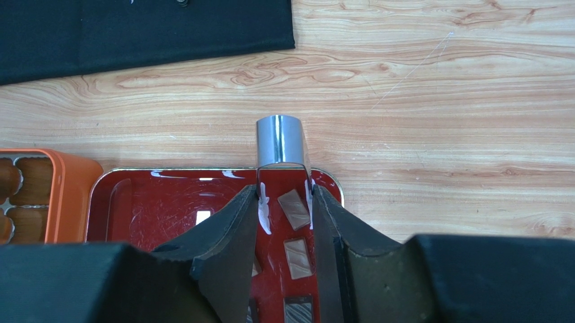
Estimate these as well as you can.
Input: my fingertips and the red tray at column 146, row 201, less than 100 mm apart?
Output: no
